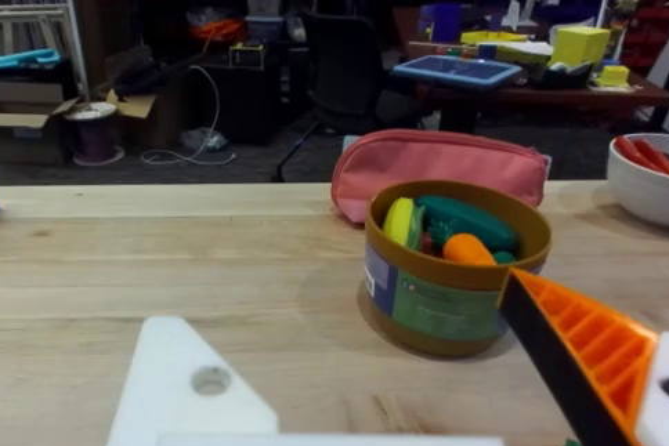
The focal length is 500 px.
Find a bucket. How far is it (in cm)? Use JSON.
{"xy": [431, 301], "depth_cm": 36.7}
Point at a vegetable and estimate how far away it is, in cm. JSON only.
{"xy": [465, 250], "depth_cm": 37.4}
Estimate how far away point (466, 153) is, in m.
0.56
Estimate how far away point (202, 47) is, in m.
3.58
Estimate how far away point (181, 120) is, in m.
3.44
